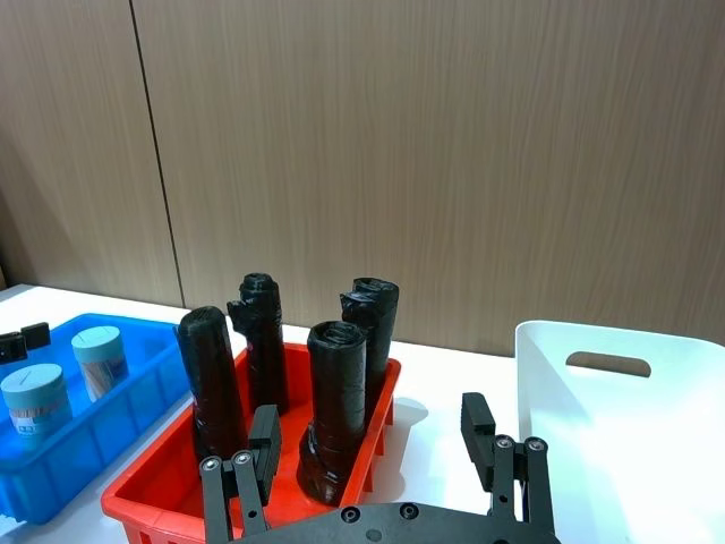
Looking at this photo, what's the depth of the surface at column 467, row 81, in millimetres? Answer in a sentence.
Answer:
The range from the camera to the surface at column 467, row 81 is 510 mm.
What's the distance from my viewpoint to the surface at column 54, row 288, in millimetres? Answer in a sentence.
Answer:
Relative to the camera, the surface at column 54, row 288 sits at a depth of 846 mm.
Estimate the distance between the camera and the surface at column 101, row 188. Report lengths in millimetres. Answer in a sentence.
Answer:
From the viewpoint of this photo, the surface at column 101, row 188 is 728 mm away.
Which is farther away in this picture, the surface at column 675, row 338 or the surface at column 691, row 257? Answer in a sentence.
Answer:
Of the surface at column 675, row 338 and the surface at column 691, row 257, the one sitting further away is the surface at column 691, row 257.
Need depth of the surface at column 33, row 99 from the camera. Report lengths in millimetres. Answer in a sentence.
Answer:
The camera is separated from the surface at column 33, row 99 by 705 mm.
